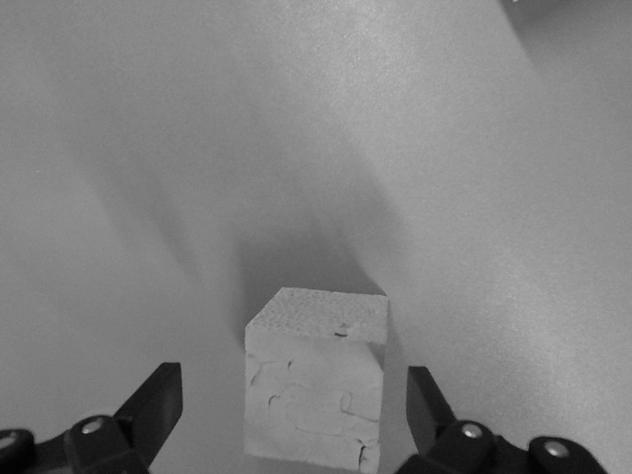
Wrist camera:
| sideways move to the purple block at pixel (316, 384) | right: 0.4 inches |
